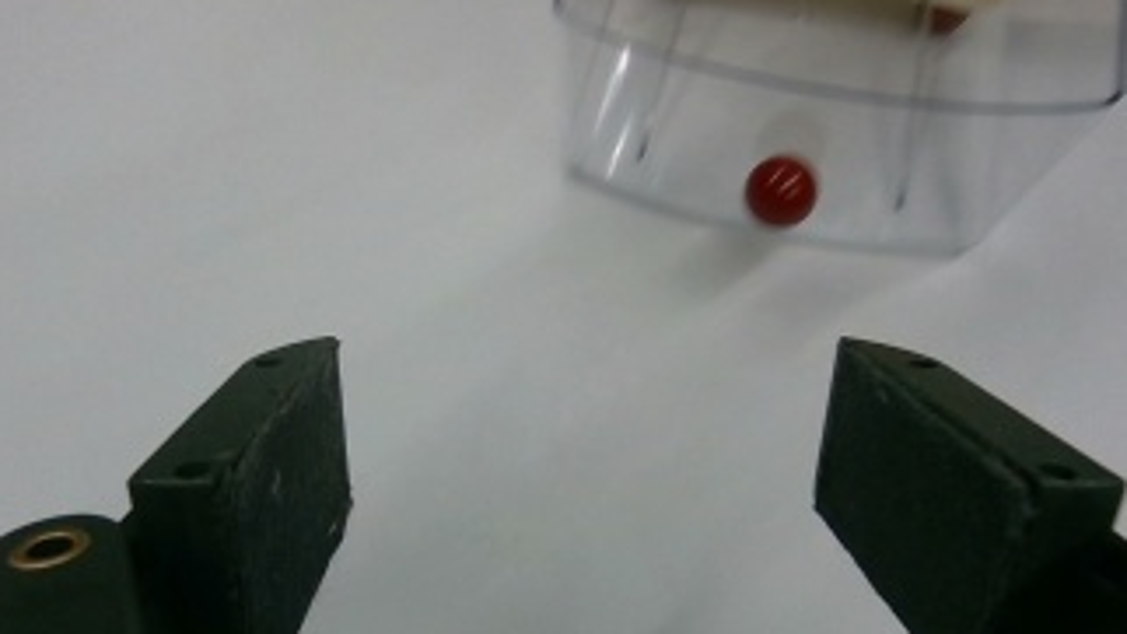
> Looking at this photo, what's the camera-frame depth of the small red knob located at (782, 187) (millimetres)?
Approximately 179 mm.
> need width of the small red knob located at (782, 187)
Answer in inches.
Close to 0.6 in.
